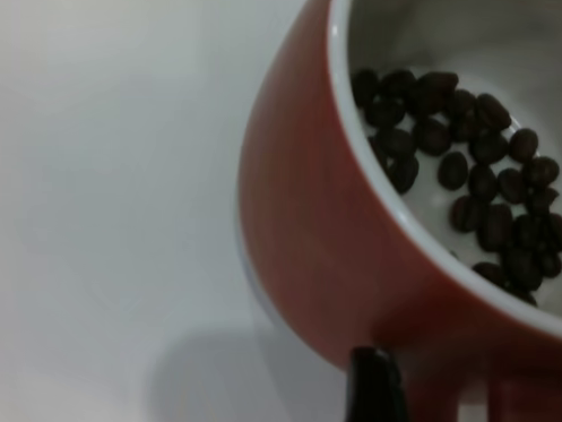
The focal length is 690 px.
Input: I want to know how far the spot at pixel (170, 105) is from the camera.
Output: Maybe 19.6 centimeters.
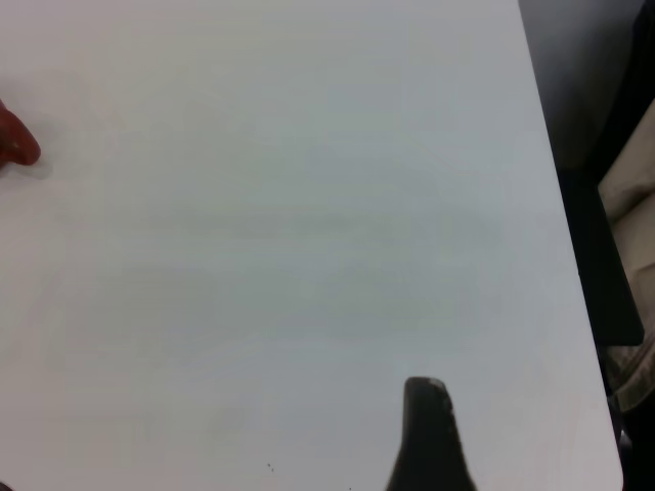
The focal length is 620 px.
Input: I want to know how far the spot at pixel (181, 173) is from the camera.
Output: Maybe 56.7 centimeters.
